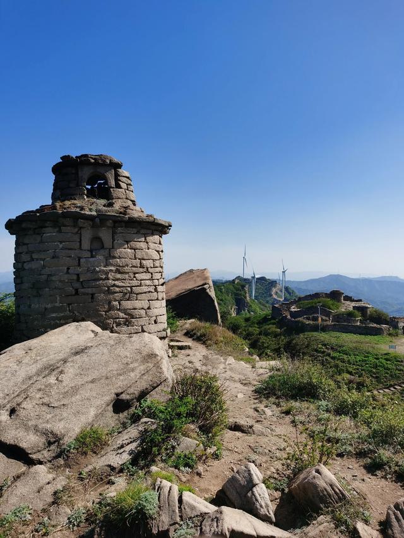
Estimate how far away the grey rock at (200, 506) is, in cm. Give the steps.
Endpoints: (180, 507), (217, 507)
Actual size ≈ 34.1 cm
Size in pixels = 217 - 180 = 37 px
Focal length ≈ 300 px
Distance from the camera = focal length × actual size / size in pixels = 300 × 34.1 / 37 = 276.5 cm
